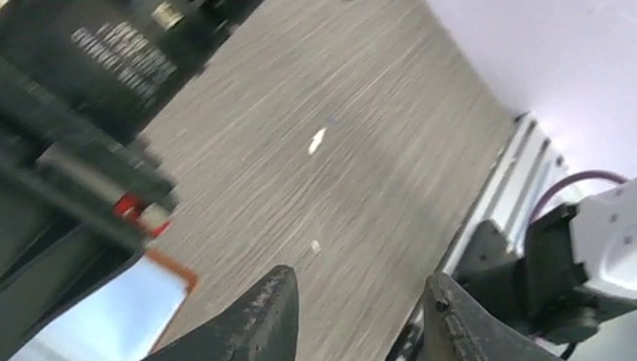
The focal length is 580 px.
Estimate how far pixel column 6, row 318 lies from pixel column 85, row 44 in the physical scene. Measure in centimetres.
10 centimetres
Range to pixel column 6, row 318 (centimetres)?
21 centimetres
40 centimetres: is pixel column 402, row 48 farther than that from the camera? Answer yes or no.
yes
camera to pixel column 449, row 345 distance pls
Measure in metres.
0.09 metres
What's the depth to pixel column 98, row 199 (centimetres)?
20 centimetres
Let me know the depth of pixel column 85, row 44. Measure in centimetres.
18 centimetres
